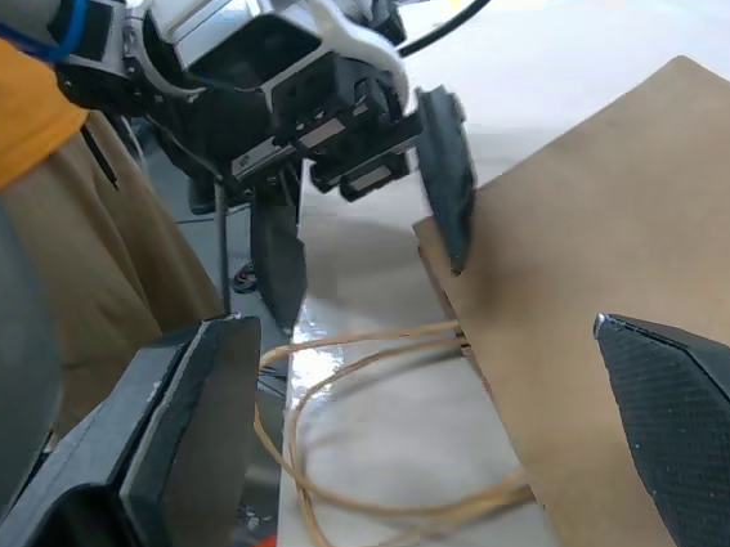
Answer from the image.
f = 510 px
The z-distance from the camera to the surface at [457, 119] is 221 millimetres.
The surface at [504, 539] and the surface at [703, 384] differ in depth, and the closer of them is the surface at [703, 384].
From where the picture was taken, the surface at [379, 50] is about 193 millimetres away.
